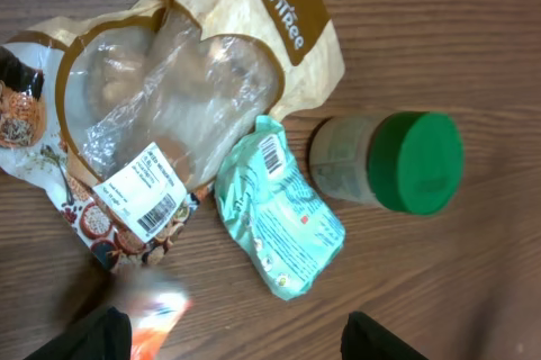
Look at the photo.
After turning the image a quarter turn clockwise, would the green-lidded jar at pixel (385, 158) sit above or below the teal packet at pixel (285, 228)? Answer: below
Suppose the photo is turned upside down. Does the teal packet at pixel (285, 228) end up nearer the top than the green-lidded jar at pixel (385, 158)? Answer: yes
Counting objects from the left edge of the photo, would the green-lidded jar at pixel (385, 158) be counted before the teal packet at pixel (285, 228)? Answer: no
